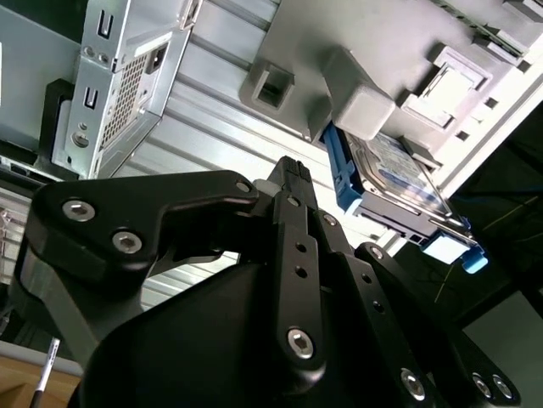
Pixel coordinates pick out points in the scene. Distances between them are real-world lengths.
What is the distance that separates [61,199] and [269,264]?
5.3cm

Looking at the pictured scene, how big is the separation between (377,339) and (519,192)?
1230 mm

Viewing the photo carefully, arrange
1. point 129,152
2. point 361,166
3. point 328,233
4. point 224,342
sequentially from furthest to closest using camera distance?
point 129,152
point 361,166
point 328,233
point 224,342

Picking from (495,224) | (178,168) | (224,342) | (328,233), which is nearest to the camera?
(224,342)

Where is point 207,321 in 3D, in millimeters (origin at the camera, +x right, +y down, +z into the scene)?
(-13, 24, 69)

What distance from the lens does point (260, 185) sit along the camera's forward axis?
0.14m

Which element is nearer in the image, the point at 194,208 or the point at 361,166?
the point at 194,208

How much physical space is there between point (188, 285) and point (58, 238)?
0.46 meters

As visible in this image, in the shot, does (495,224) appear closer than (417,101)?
No

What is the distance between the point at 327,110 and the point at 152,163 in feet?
0.69

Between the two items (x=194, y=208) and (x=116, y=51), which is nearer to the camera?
(x=194, y=208)

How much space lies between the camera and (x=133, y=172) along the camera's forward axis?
1.300 feet

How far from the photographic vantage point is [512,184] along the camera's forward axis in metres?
1.29

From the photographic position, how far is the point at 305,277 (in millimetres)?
84

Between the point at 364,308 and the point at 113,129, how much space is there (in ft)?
0.78

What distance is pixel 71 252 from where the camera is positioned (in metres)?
0.07

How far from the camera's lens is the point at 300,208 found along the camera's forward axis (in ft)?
0.41

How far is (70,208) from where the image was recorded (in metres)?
0.07

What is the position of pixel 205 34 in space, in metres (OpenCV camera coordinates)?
(-0.060, -0.156, 0.310)

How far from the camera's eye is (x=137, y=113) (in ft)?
1.01

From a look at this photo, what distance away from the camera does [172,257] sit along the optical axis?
0.10 meters

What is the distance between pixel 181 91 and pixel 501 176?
135.0 cm

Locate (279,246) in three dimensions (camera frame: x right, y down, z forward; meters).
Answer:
(0.002, 0.012, 0.091)
